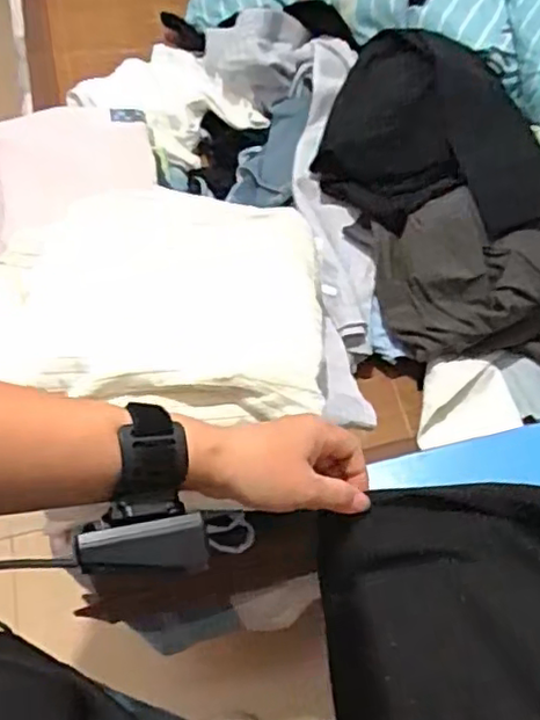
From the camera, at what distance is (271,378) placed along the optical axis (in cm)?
56.7

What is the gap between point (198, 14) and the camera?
1.302 metres

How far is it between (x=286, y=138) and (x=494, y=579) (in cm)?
80.5

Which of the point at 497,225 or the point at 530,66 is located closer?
the point at 497,225

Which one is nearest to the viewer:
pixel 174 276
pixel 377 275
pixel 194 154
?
pixel 174 276

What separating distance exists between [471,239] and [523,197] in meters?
0.079

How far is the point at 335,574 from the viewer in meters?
0.463

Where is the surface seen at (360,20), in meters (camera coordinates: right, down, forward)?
(0.150, -0.545, 1.190)

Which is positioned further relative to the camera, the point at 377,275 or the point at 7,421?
the point at 377,275

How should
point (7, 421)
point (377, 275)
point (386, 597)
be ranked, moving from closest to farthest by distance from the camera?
point (7, 421) → point (386, 597) → point (377, 275)

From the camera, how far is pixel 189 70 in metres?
1.326

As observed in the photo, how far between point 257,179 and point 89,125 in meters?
0.252

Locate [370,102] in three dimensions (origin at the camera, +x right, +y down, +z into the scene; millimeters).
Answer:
(142, -356, 1011)

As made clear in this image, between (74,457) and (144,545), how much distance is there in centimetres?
6.1

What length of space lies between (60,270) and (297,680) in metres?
0.876

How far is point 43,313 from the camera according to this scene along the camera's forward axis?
652 millimetres

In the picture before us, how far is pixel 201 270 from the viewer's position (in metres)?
0.671

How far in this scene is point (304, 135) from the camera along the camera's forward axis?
1047 mm

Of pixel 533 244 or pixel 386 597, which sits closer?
pixel 386 597

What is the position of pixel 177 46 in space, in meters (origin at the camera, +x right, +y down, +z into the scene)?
(-0.159, -0.549, 1.328)

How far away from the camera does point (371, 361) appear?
0.952 meters

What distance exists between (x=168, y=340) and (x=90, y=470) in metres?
0.287

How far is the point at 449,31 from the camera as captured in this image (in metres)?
1.089
